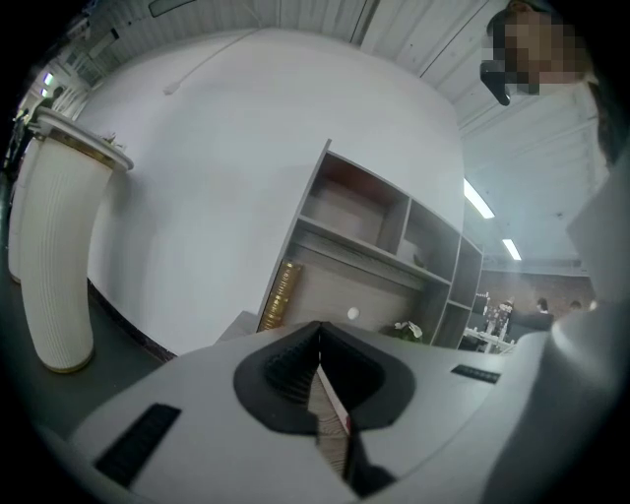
The spot at (x=230, y=199) sits 46.0 cm from the camera.
The spot at (x=254, y=258) sits 47.0 cm from the camera.
Checking the spot at (x=250, y=198) against the brown book at pixel (x=281, y=296), the one with less depth is the brown book at pixel (x=281, y=296).
The spot at (x=387, y=138) lies at a distance from the brown book at pixel (x=281, y=296) of about 81.5 cm.
In this image, the depth of the spot at (x=398, y=150) is roughly 58.5 cm.
